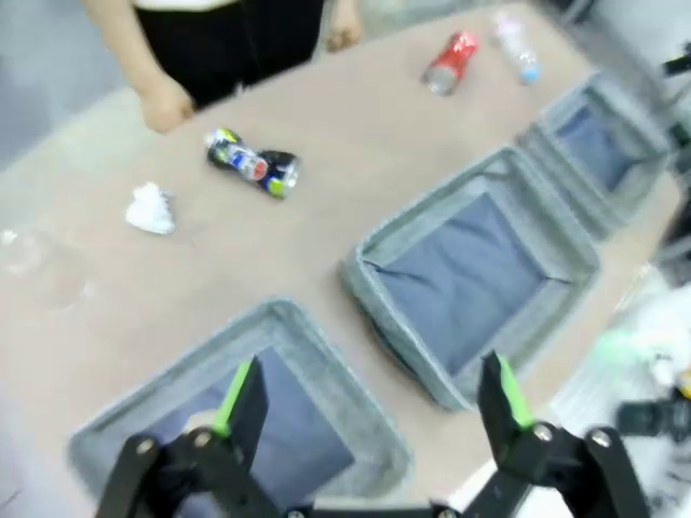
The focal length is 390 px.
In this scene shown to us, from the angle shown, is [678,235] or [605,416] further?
[678,235]

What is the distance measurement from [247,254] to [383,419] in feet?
0.794

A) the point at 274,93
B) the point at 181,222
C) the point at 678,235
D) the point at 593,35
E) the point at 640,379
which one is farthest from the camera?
the point at 593,35

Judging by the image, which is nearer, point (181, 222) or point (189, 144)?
point (181, 222)

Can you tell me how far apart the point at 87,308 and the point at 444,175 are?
1.637 ft

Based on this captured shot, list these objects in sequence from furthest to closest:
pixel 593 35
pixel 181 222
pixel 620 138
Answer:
pixel 593 35
pixel 620 138
pixel 181 222

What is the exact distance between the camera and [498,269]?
0.497m

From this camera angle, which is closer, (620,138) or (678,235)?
(620,138)

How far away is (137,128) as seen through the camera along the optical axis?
1444 mm

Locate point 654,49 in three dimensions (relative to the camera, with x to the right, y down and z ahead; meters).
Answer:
(2.465, -1.747, 2.078)

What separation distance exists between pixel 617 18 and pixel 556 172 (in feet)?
10.326

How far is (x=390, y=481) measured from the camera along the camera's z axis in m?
0.342

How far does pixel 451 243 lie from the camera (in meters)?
0.495

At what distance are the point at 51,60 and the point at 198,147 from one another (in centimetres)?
202.7

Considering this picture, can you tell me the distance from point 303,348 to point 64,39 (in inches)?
95.26

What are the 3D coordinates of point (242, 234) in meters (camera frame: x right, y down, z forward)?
(-0.127, -0.037, 0.455)

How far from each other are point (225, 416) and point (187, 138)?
18.56 inches

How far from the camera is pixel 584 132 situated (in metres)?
0.614

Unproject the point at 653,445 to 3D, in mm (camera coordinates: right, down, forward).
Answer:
(709, 418, 639)

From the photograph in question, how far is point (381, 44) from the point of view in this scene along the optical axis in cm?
59.0

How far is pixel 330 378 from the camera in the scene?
40.5 cm

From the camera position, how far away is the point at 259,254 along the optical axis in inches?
17.79

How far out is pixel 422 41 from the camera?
61.1 centimetres
